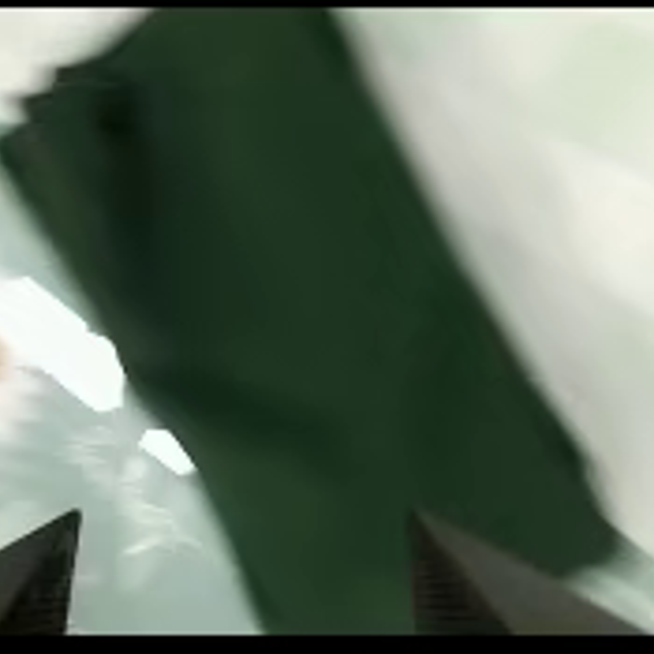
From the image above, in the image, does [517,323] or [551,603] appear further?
[517,323]

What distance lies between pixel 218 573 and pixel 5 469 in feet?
0.575

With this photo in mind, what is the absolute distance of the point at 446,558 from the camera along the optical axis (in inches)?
6.69

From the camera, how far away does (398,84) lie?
13.72 inches

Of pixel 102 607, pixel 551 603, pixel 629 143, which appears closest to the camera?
pixel 551 603

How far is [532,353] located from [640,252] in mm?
54

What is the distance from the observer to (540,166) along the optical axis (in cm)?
32.8

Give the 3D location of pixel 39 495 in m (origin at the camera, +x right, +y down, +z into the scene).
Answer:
(-0.181, 0.106, 0.521)

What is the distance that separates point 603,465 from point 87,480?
29.3 centimetres

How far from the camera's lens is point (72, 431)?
1.614ft

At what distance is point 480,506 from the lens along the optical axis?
0.360m

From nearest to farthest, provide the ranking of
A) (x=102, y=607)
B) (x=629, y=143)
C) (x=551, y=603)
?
1. (x=551, y=603)
2. (x=629, y=143)
3. (x=102, y=607)

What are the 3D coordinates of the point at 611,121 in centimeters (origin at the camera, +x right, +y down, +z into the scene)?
(9.7, -7.1, 31.3)

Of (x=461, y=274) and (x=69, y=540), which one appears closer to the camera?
(x=69, y=540)

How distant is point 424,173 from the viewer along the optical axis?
351 millimetres

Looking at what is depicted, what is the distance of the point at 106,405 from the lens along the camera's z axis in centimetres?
47.1

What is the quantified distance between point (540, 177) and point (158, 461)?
24.9 cm

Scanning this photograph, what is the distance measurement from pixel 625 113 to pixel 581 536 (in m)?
0.159

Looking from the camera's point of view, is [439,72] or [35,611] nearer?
[35,611]

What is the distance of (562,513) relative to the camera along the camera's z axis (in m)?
0.348

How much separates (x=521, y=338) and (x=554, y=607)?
209 mm

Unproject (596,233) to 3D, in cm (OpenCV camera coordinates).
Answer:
(9.6, -3.3, 32.3)

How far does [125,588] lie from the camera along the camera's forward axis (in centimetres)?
49.5
